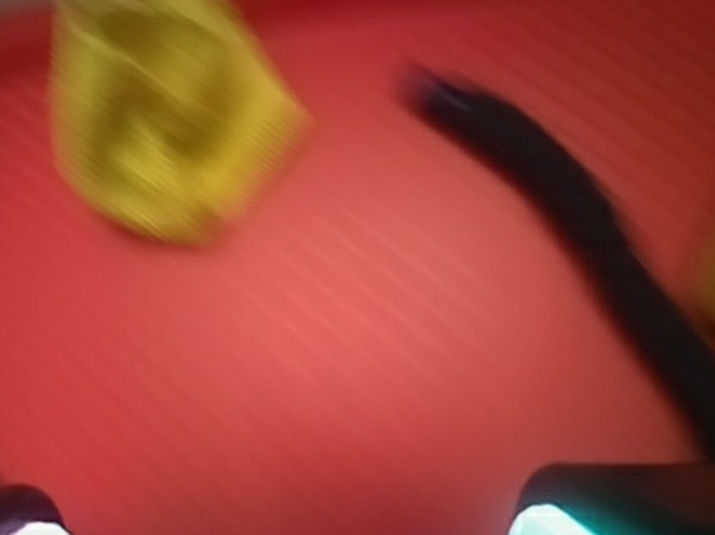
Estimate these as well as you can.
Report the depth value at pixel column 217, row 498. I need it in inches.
6.9
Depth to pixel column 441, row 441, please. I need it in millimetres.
179
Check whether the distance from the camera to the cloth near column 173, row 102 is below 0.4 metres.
Yes
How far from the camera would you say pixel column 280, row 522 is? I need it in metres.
0.173
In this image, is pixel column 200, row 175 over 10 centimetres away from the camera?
Yes
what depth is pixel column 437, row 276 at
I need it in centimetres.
18.9
